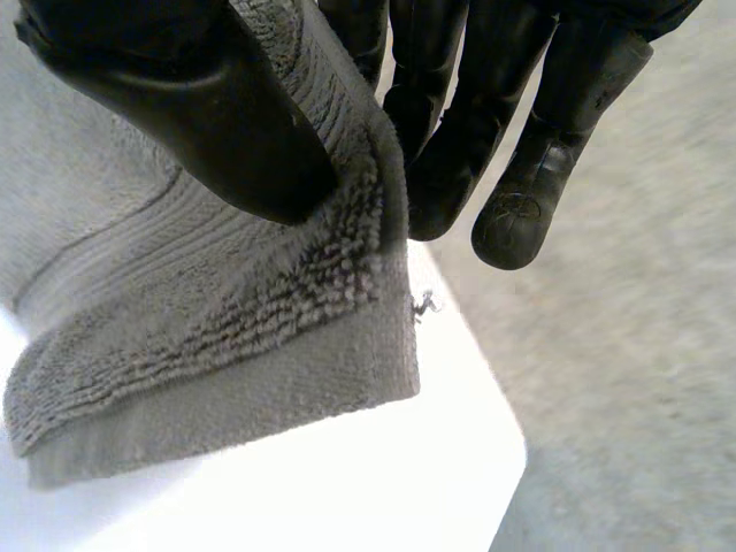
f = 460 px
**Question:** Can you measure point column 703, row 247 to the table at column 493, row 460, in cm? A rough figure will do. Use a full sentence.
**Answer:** The vector from point column 703, row 247 to the table at column 493, row 460 has a length of 38 centimetres.

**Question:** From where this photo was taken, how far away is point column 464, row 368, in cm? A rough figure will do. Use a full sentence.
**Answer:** In camera coordinates, point column 464, row 368 has a depth of 66 centimetres.

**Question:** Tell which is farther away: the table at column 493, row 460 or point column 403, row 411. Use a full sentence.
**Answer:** Checking the table at column 493, row 460 against point column 403, row 411, the farther from the camera turns out to be the table at column 493, row 460.

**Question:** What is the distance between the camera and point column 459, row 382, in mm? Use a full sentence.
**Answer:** From the lens, point column 459, row 382 is about 637 millimetres away.

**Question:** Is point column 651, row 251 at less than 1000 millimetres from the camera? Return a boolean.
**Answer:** true

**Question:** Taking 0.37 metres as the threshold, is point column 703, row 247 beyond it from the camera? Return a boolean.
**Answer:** true

